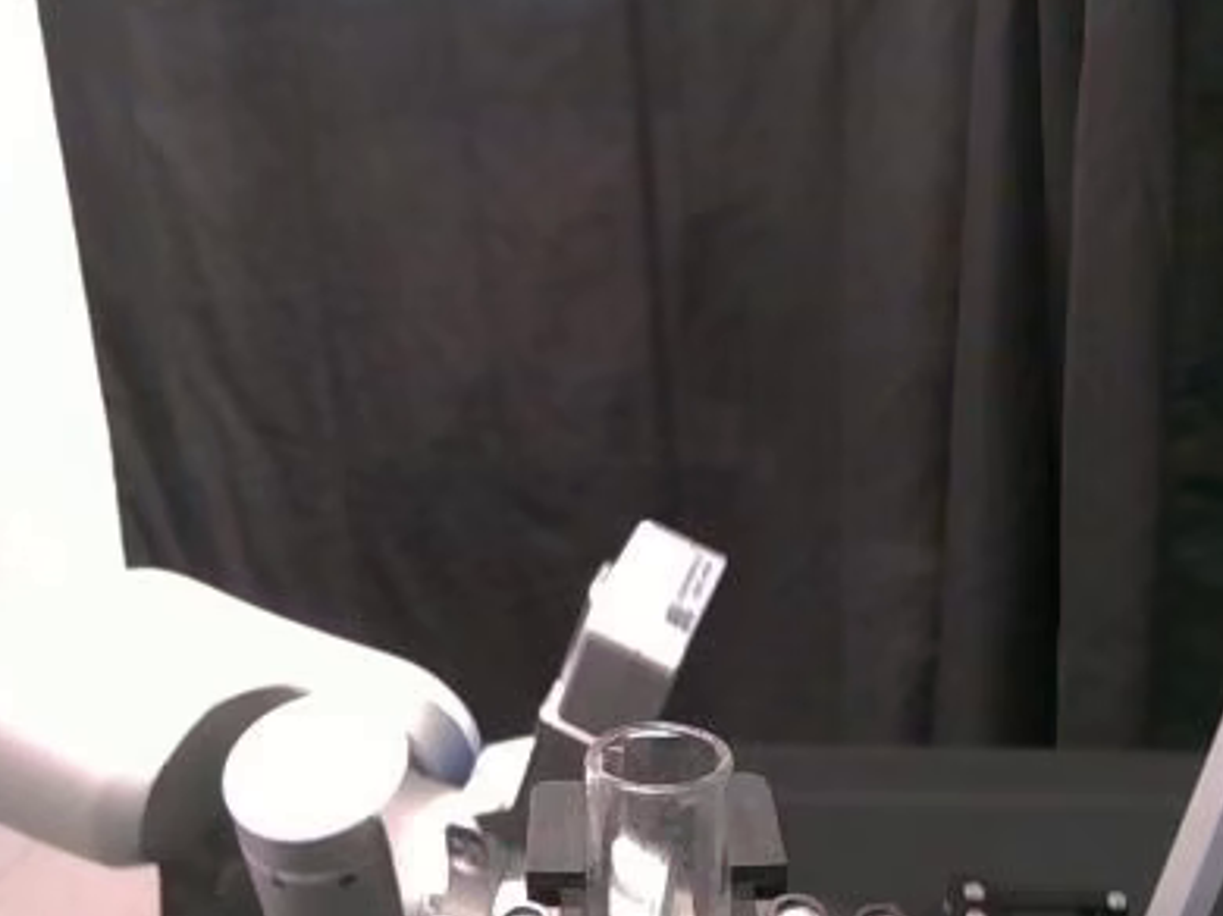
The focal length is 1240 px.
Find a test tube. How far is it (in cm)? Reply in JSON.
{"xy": [660, 867], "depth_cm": 14.6}
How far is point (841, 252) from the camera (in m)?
1.122
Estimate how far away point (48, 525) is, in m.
2.215
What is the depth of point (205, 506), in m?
1.424
